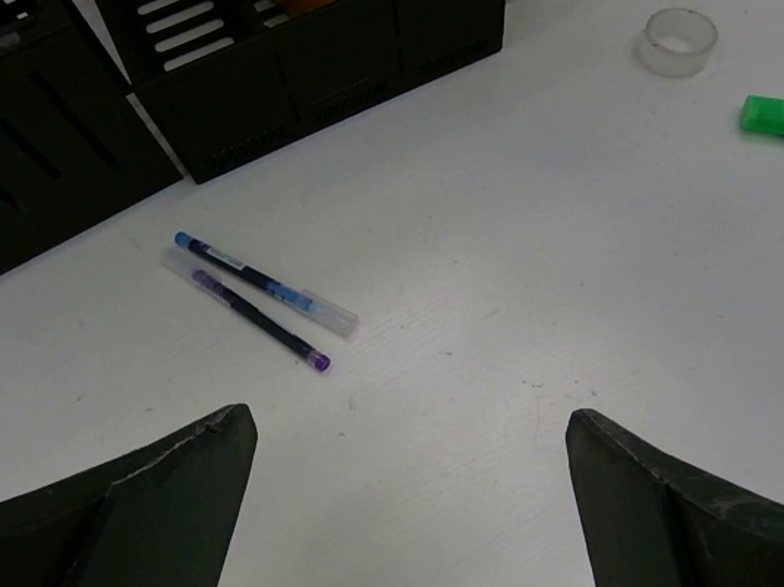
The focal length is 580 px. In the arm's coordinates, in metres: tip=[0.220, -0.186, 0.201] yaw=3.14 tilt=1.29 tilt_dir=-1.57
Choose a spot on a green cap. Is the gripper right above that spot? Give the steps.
Green cap: at (773, 116)
Going straight down, the gripper lands at: (429, 516)
Offset right in the picture ≈ 0.233 m
Offset up in the picture ≈ 0.258 m
Picture right, in the arm's axes = (cos(yaw), sin(yaw)) = (cos(3.14), sin(3.14)) = (-1.000, 0.002)
Picture up, in the arm's axes = (-sin(yaw), cos(yaw)) = (-0.002, -1.000)
Move = offset right · picture right + offset up · picture up = 0.233 · (-1.000, 0.002) + 0.258 · (-0.002, -1.000) = (-0.234, -0.258) m
Target = tip + move = (0.220, -0.186) + (-0.234, -0.258) = (-0.014, -0.444) m
Distance to move = √((-0.234)² + (-0.258)²) = 0.348 m
Lined up (within 0.02 m)? 0.348 ≥ 0.02, so no
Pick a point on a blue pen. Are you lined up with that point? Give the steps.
Blue pen: at (314, 306)
Going straight down, the gripper lands at: (429, 516)
Offset right in the picture ≈ -0.073 m
Offset up in the picture ≈ 0.128 m
Picture right, in the arm's axes = (cos(yaw), sin(yaw)) = (cos(3.14), sin(3.14)) = (-1.000, 0.002)
Picture up, in the arm's axes = (-sin(yaw), cos(yaw)) = (-0.002, -1.000)
Move = offset right · picture right + offset up · picture up = -0.073 · (-1.000, 0.002) + 0.128 · (-0.002, -1.000) = (0.073, -0.128) m
Target = tip + move = (0.220, -0.186) + (0.073, -0.128) = (0.293, -0.314) m
Distance to move = √(0.073² + (-0.128)²) = 0.147 m
Lined up (within 0.02 m)? 0.147 ≥ 0.02, so no
